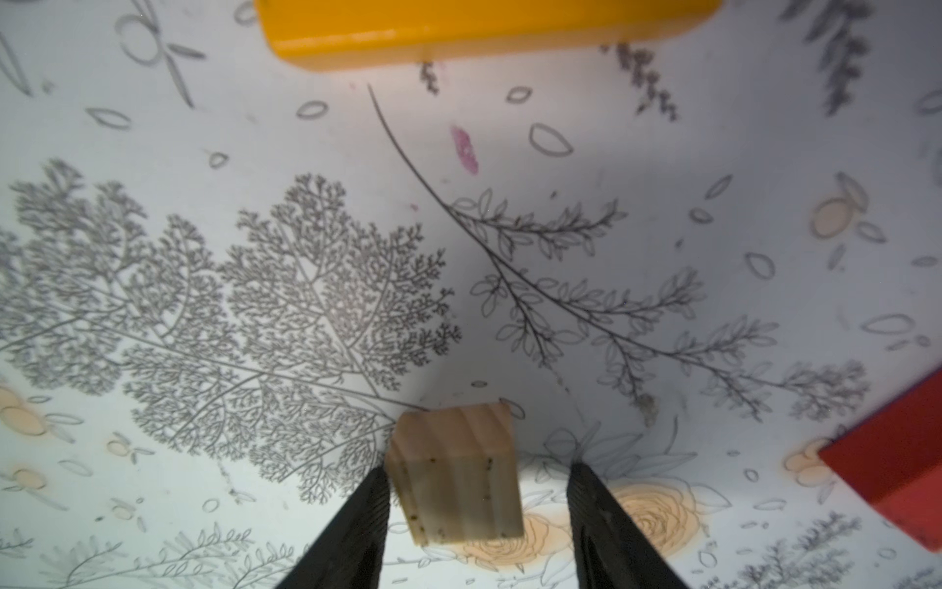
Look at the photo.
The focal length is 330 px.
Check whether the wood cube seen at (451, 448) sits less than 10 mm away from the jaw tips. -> No
